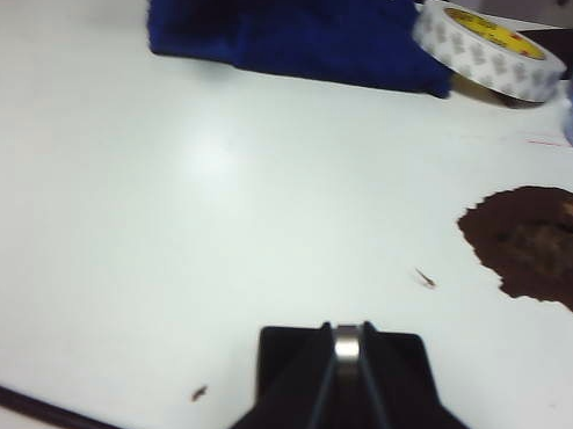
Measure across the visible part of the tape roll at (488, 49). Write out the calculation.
Actual size: about 11.4 cm
Edges: (417, 18), (557, 88)
Size in the image = sqrt((557 - 417)^2 + (88 - 18)^2) = 157 px
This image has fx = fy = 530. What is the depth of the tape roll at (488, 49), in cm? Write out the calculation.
Distance from the camera = focal length * actual size / size in the image = 530 * 11.4 / 157 = 38.5 cm
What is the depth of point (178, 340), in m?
0.167
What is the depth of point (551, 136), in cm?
35.0
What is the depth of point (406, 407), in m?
0.067
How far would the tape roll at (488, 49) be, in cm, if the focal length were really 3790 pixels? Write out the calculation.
Distance from the camera = focal length * actual size / size in the image = 3790 * 11.4 / 157 = 275.2 cm
